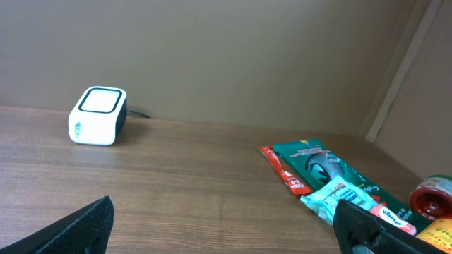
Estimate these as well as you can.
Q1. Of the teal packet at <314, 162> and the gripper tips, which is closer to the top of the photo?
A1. The teal packet at <314, 162> is closer to the top edge than the gripper tips.

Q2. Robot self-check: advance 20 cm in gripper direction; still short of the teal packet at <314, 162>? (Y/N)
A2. Y

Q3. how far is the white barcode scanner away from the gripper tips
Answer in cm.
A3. The Euclidean distance from the gripper fingertips to the white barcode scanner is 44.0 cm.

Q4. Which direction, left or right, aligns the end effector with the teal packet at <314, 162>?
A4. Relative to the end effector, the teal packet at <314, 162> falls on the right.

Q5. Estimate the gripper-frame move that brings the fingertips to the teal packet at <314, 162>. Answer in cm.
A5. The hand-frame displacement from the fingertips to the teal packet at <314, 162> is 19.5 cm to the right, 20.6 cm down and 34.8 cm forward.

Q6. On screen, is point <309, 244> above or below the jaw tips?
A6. In the picture, point <309, 244> is below the jaw tips.

